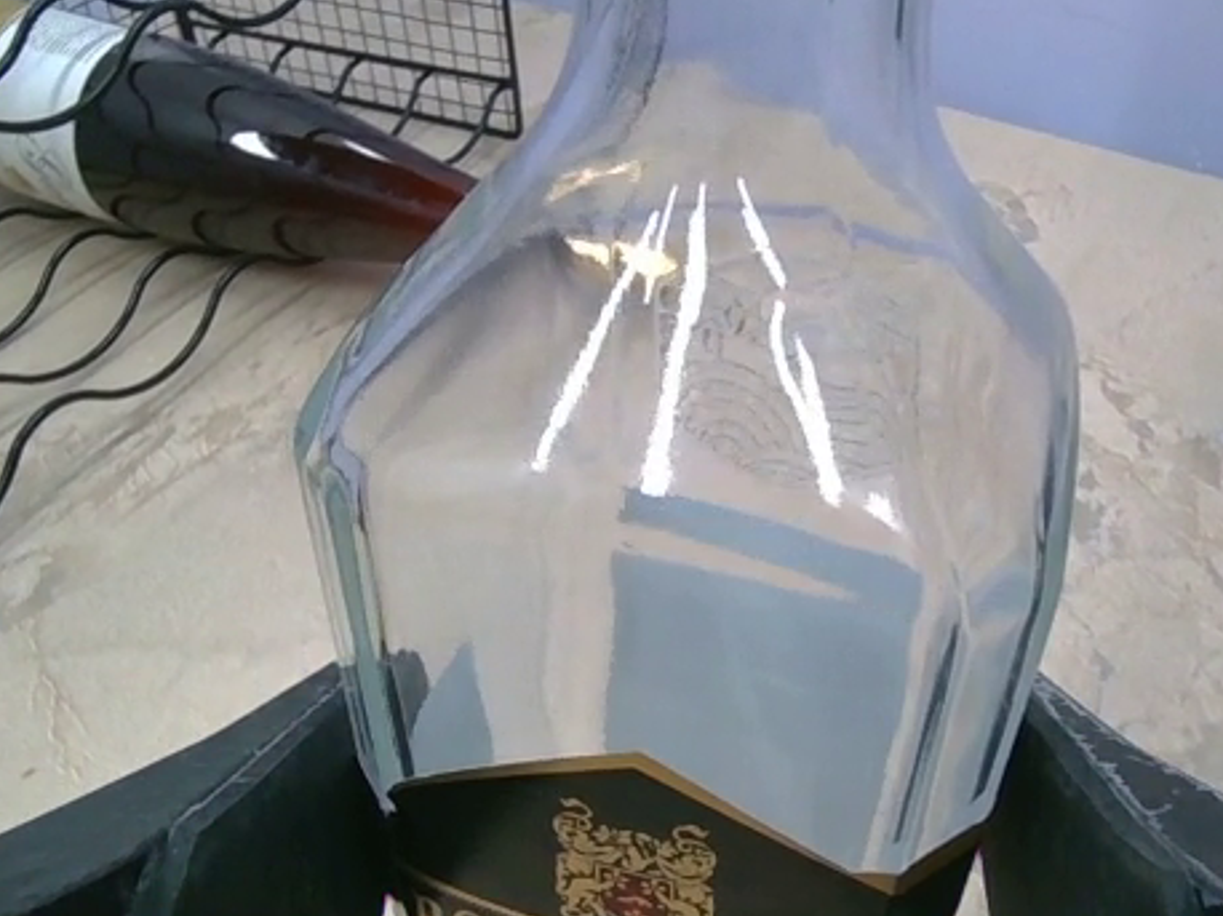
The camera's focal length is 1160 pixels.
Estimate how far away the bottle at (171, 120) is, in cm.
43.3
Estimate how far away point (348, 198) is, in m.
0.418
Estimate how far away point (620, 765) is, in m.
0.092
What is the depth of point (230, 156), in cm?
41.9
